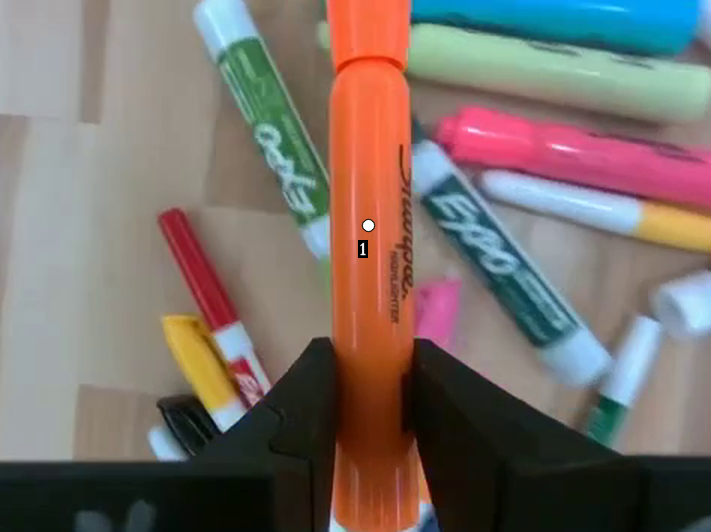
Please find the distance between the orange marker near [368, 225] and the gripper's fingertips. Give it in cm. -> 3.2
